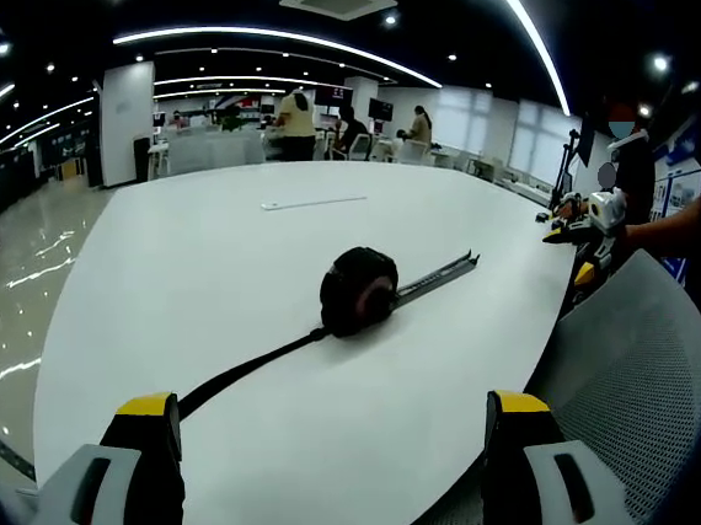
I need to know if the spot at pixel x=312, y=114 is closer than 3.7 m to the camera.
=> Yep
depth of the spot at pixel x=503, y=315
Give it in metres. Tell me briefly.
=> Maybe 0.333 m.
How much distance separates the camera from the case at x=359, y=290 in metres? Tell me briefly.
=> About 0.242 m.
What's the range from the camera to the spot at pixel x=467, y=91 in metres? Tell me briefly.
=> It's roughly 4.714 m from the lens.
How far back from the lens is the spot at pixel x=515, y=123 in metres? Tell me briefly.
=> Its depth is about 4.091 m.
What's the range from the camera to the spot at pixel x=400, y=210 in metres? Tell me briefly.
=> I'd estimate 0.673 m.
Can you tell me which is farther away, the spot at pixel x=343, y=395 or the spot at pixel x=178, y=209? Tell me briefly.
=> The spot at pixel x=178, y=209 is more distant.
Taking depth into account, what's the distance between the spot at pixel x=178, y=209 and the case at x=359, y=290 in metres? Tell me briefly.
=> roughly 0.535 m
